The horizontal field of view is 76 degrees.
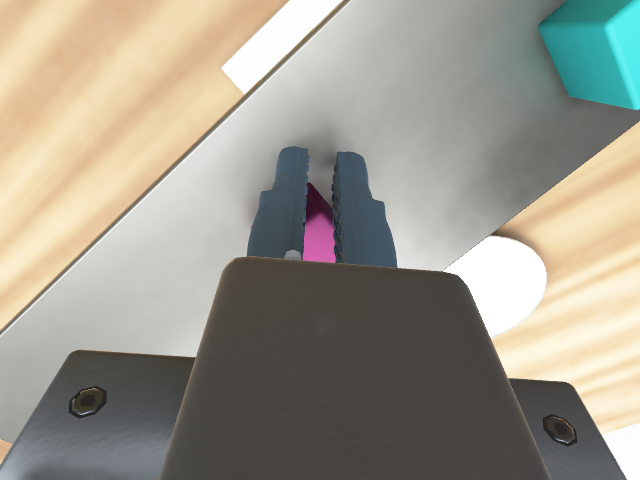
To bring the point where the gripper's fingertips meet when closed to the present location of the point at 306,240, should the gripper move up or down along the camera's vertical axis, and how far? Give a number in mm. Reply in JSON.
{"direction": "down", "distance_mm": 29}

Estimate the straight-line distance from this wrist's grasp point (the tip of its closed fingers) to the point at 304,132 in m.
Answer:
0.017

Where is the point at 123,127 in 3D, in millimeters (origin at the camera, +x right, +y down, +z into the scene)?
(-142, -81, 295)

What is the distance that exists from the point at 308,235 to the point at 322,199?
0.087 feet

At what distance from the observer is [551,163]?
0.638 feet

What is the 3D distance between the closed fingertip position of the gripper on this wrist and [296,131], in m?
0.018

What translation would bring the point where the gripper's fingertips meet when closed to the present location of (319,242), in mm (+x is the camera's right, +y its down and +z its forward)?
(-1, 30, -12)

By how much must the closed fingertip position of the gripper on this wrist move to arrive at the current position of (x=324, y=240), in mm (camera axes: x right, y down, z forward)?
(1, 29, -12)

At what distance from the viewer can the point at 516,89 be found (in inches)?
6.88

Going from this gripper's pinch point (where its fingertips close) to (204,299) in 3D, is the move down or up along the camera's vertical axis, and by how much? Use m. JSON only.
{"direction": "down", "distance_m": 0.058}

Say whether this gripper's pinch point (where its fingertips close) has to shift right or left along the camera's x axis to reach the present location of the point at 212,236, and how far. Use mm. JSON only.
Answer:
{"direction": "left", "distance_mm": 48}

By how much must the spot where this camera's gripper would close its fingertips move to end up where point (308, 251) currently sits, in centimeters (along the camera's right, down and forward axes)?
(-0.5, 3.3, -1.1)

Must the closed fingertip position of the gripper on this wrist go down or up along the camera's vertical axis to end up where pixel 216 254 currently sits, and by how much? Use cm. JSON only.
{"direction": "down", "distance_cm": 3.6}

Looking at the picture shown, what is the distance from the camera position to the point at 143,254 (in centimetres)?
18.0

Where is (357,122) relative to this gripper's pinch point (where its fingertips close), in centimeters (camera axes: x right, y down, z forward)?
(1.5, -2.0, 0.4)

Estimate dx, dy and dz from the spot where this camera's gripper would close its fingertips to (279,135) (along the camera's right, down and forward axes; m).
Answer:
(-0.017, -0.014, 0.001)

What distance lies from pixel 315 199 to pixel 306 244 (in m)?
0.018

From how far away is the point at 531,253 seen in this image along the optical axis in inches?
13.65

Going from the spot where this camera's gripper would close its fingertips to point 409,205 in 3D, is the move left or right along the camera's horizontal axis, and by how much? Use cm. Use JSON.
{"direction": "right", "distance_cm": 4.2}
